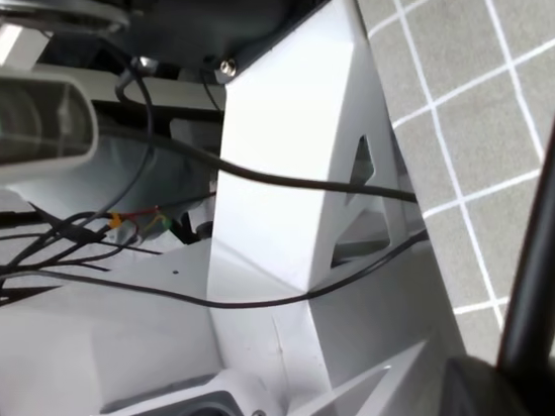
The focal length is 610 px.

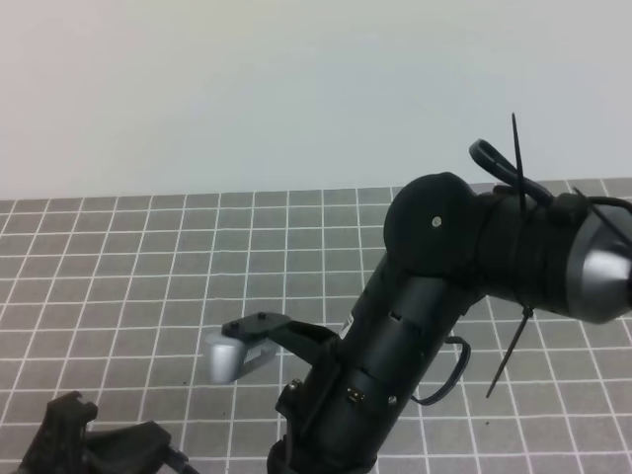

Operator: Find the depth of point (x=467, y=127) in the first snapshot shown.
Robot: about 12.0 inches
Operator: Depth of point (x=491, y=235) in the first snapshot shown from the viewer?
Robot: about 11.4 inches
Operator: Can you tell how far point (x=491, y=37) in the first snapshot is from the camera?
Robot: about 11.8 inches
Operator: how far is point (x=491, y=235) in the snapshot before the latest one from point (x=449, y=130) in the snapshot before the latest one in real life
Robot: about 2.2 inches
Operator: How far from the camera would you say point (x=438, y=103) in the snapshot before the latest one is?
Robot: about 12.5 inches
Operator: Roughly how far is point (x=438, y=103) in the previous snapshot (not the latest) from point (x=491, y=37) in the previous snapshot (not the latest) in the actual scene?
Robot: about 1.5 inches
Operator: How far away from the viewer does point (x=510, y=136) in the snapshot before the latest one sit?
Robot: about 11.4 inches
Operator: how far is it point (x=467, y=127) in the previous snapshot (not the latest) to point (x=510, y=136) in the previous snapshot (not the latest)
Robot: about 0.9 inches
